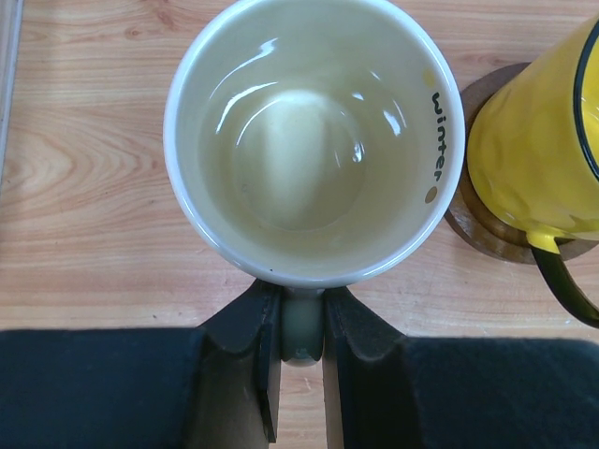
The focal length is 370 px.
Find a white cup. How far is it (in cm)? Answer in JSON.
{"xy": [314, 114], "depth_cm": 12.9}
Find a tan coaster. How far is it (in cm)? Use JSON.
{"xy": [493, 238], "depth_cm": 19.3}
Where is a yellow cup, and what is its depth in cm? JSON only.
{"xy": [533, 142], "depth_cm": 13.2}
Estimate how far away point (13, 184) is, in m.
0.197
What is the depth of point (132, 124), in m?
0.199
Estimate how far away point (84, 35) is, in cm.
19.9
